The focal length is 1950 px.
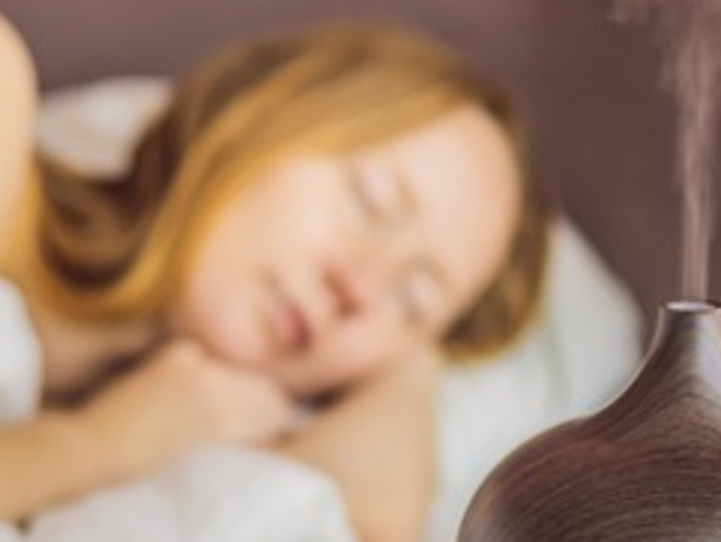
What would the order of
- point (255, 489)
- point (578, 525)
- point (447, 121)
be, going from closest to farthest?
point (578, 525) < point (255, 489) < point (447, 121)

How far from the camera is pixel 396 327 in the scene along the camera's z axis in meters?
1.36

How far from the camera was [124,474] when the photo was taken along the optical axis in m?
1.25

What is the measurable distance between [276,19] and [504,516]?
0.81 metres

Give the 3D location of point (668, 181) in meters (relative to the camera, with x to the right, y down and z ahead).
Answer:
(0.23, -0.07, 1.41)

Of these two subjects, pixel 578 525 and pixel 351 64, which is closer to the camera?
pixel 578 525

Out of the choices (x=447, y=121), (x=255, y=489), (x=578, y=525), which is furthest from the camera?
(x=447, y=121)

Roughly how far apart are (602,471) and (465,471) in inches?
25.5

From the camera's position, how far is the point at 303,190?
52.8 inches

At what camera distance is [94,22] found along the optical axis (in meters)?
1.51

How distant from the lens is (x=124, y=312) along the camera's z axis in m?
1.37

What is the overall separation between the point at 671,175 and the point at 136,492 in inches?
19.3

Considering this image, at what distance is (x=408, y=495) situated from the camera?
1.24 meters

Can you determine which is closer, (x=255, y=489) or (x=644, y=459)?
(x=644, y=459)

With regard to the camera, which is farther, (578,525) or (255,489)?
(255,489)

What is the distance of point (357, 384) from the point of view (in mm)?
1383

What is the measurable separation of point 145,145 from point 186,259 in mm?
100

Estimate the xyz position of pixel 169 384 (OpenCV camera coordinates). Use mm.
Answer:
(-125, 74, 1295)

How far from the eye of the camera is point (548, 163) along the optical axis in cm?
144

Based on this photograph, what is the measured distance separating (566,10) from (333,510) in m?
0.46

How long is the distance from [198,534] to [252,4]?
1.68 feet

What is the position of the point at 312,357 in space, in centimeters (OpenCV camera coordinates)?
(-3, 6, 136)

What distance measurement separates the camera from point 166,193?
4.52 ft
